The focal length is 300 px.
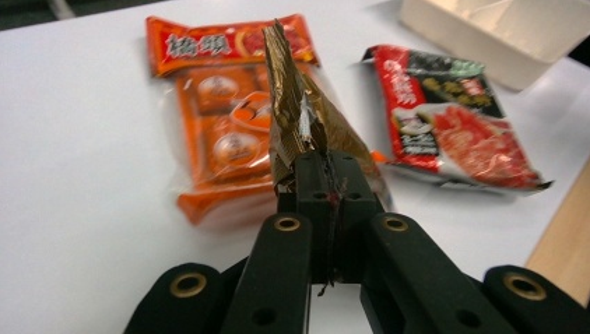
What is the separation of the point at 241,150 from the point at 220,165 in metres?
0.020

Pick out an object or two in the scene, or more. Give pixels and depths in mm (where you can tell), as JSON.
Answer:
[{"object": "gold bag", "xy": [299, 125]}, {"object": "orange snack pack", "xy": [222, 125], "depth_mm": 252}]

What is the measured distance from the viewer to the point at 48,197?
0.692 feet

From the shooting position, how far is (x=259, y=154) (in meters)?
0.235

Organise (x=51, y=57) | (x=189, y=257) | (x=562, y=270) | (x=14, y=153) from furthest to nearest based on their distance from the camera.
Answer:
(x=51, y=57) → (x=562, y=270) → (x=14, y=153) → (x=189, y=257)

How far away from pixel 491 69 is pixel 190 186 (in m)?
0.410

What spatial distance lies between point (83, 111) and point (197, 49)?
13.2cm

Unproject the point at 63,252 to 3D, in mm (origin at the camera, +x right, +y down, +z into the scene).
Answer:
(-148, 54, 191)

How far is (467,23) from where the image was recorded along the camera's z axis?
0.393 meters

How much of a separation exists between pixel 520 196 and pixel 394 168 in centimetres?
14.2

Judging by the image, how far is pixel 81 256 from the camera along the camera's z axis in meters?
0.191

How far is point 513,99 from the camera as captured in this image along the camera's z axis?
0.393 metres

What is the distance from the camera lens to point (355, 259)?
3.19 inches

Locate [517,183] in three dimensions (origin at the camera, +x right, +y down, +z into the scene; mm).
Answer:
(190, 14, 256)

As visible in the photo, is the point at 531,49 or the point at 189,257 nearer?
the point at 189,257

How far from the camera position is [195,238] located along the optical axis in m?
0.211

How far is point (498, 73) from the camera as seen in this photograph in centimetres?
39.9

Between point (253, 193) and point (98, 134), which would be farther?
point (98, 134)
